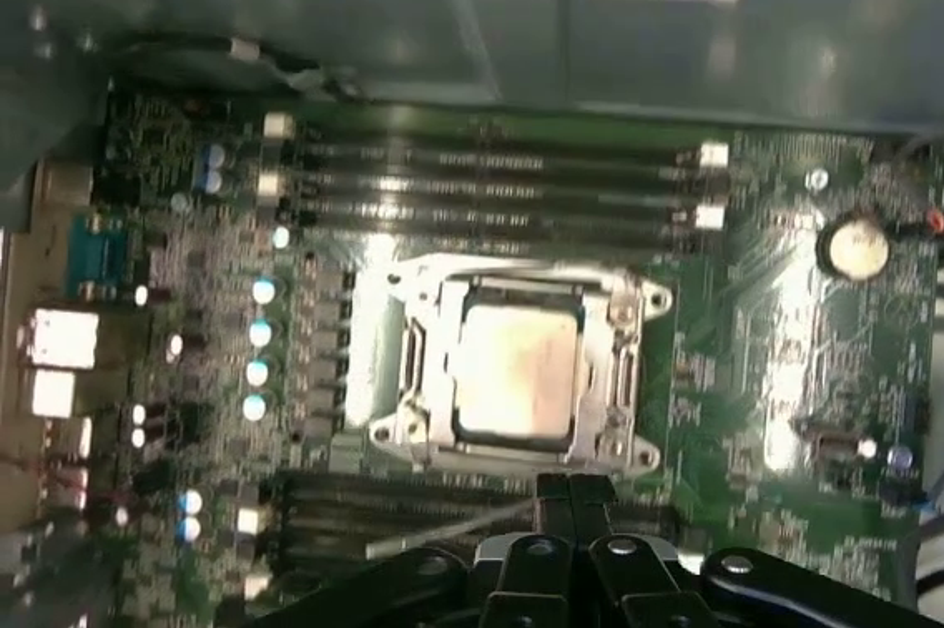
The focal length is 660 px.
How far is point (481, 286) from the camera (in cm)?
23.5
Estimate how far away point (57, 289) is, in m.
0.23
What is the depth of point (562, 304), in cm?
23.2
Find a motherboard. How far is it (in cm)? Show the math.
Pixel: (408, 309)
Edge pixels: (125, 363), (927, 404)
Span in pixels = sqrt((927 - 125)**2 + (404 - 363)**2) = 803 px
Physical span ~ 28.8 cm
Distance = focal length * physical span / span in pixels = 660 * 28.8 / 803 = 23.7 cm
